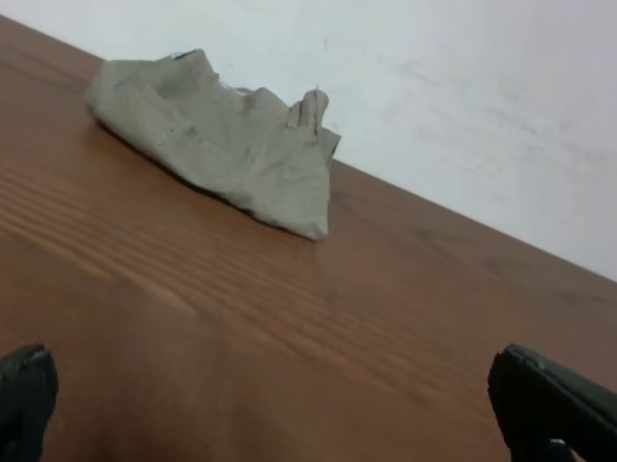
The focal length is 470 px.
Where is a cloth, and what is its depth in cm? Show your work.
Pixel: (249, 148)
Opposite edges: (88, 88), (328, 169)
Apparent size = √((328 − 88)² + (169 − 88)²) = 253 px
True size ≈ 25.3 cm
Depth = focal length × true size ÷ apparent size = 470 × 25.3 ÷ 253 = 47.0 cm
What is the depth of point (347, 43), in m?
0.559
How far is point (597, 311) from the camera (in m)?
0.561
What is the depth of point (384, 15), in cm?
53.8
